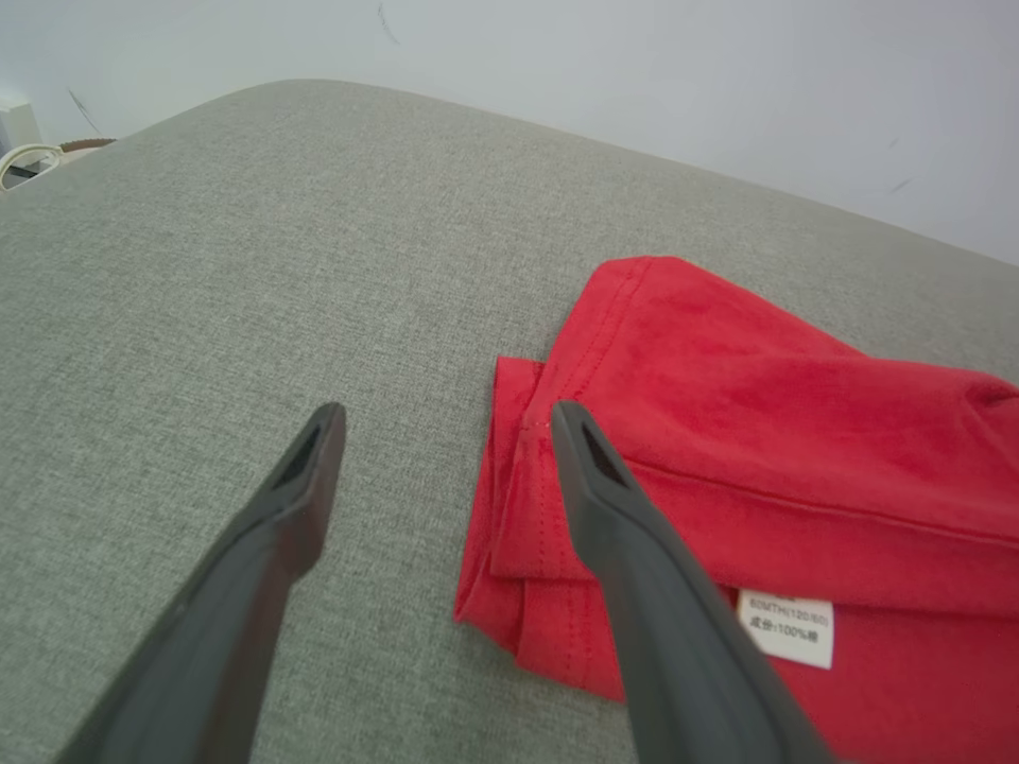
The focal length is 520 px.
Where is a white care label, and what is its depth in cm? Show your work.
Pixel: (783, 627)
Edge pixels: (781, 657), (789, 598)
Span in the image = sqrt((789 - 781)^2 + (657 - 598)^2) = 60 px
Actual span ≈ 1.5 cm
Depth = focal length * actual span / span in the image = 520 * 1.5 / 60 = 13.0 cm
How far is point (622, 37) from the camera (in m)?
0.483
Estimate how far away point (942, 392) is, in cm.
15.4
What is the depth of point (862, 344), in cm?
21.7
